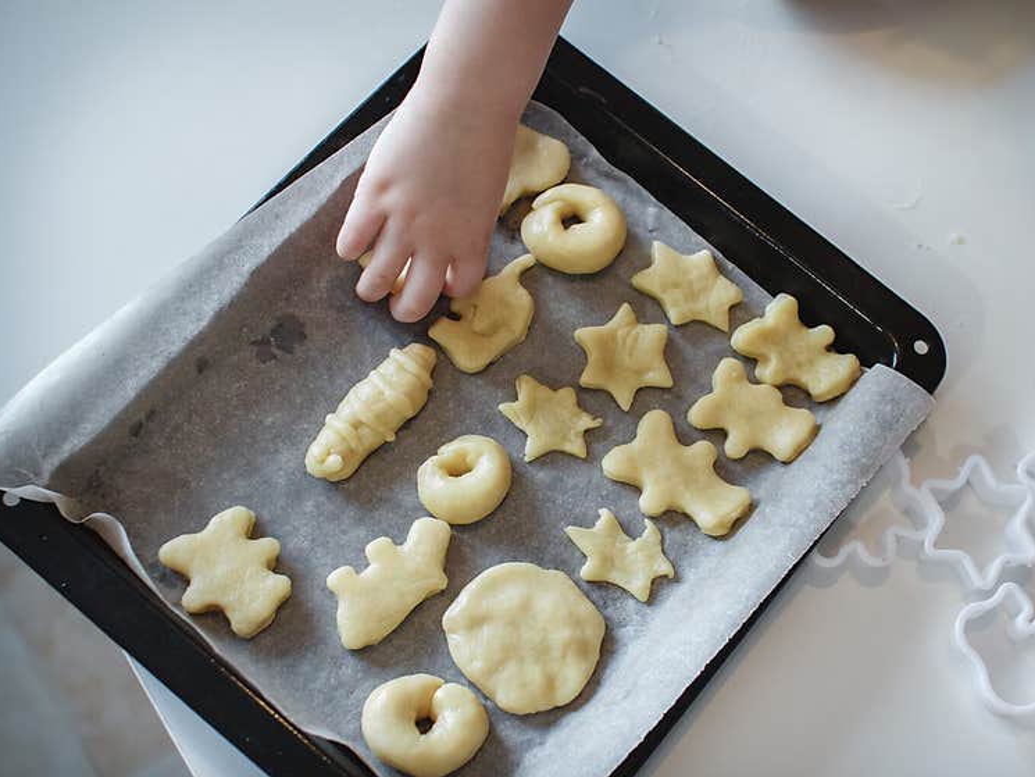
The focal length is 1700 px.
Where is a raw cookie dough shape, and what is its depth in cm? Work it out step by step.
Position in the image: (524, 637)
Opposite edges: (456, 598), (591, 674)
Span in pixels = sqrt((591 - 456)^2 + (674 - 598)^2) = 155 px
Actual span: about 8.6 cm
Distance from the camera = focal length * actual span / span in pixels = 1700 * 8.6 / 155 = 94.3 cm
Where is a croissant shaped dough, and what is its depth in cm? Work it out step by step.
Position in the image: (373, 413)
Opposite edges: (314, 476), (431, 349)
Span in pixels = sqrt((431 - 314)^2 + (476 - 349)^2) = 173 px
Actual span: about 9.9 cm
Distance from the camera = focal length * actual span / span in pixels = 1700 * 9.9 / 173 = 97.3 cm
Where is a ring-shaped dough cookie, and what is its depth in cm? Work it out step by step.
Position in the image: (435, 741)
Opposite edges: (363, 717), (488, 733)
Span in pixels = sqrt((488 - 363)^2 + (733 - 717)^2) = 126 px
Actual span: about 6.8 cm
Distance from the camera = focal length * actual span / span in pixels = 1700 * 6.8 / 126 = 91.7 cm
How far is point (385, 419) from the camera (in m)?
0.975
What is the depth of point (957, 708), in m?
0.976
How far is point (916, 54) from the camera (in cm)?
112.6
